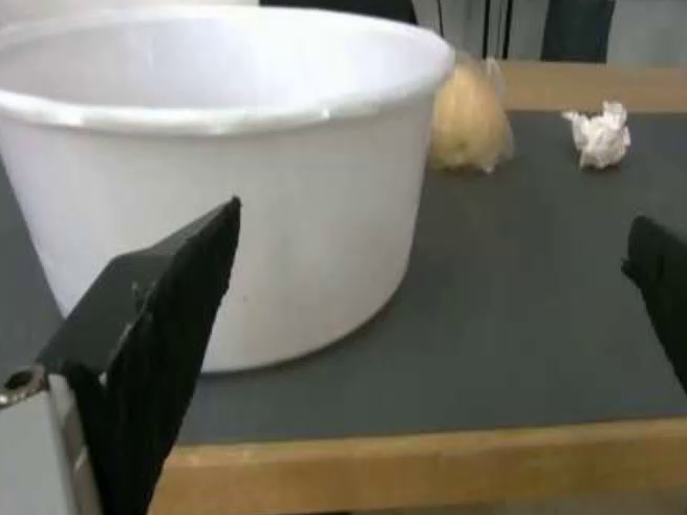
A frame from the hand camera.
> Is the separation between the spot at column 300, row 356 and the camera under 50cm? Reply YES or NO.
YES
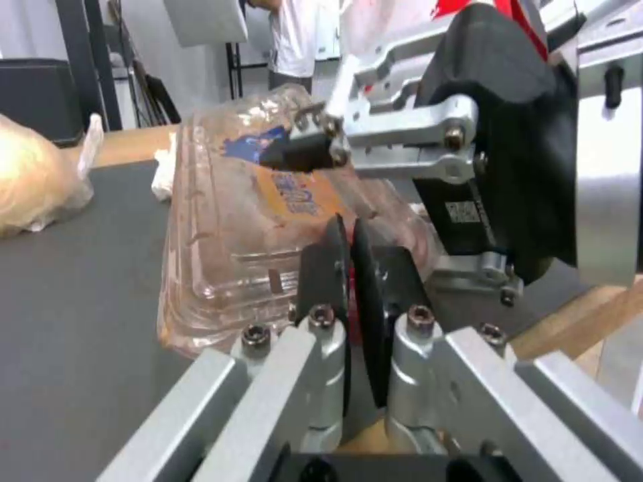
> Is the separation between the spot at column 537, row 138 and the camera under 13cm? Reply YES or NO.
YES
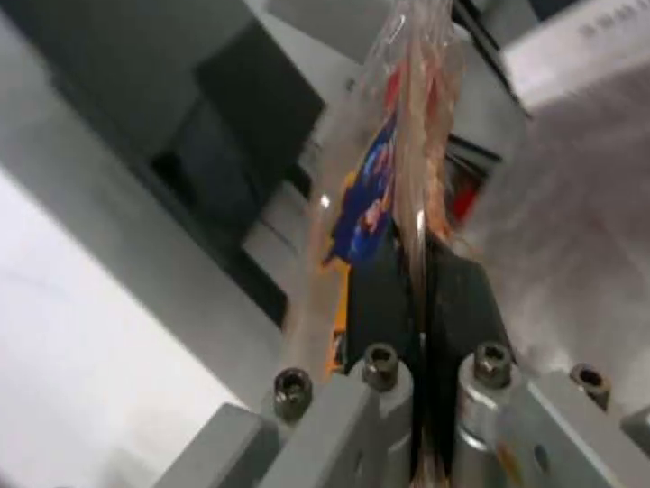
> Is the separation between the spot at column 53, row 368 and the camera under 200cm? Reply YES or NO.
YES
